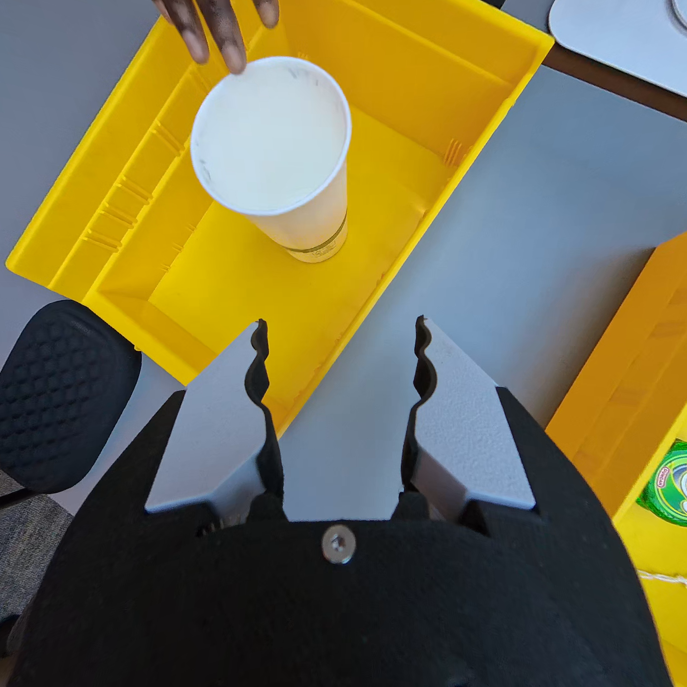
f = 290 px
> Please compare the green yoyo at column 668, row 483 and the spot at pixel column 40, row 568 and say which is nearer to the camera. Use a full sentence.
When the green yoyo at column 668, row 483 and the spot at pixel column 40, row 568 are compared by distance to the camera, the closer is the green yoyo at column 668, row 483.
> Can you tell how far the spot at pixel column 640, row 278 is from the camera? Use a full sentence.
The distance from the camera to the spot at pixel column 640, row 278 is 0.224m.
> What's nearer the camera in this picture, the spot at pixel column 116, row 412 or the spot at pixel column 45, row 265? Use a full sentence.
Between the spot at pixel column 116, row 412 and the spot at pixel column 45, row 265, the one more in the foreground is the spot at pixel column 45, row 265.
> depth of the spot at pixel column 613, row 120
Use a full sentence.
The camera sees the spot at pixel column 613, row 120 at a depth of 0.236m.
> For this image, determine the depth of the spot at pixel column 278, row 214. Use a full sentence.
The spot at pixel column 278, row 214 is at a depth of 0.147m.
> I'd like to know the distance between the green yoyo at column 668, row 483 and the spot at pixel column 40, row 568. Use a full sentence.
The straight-line distance between the green yoyo at column 668, row 483 and the spot at pixel column 40, row 568 is 1.813m.
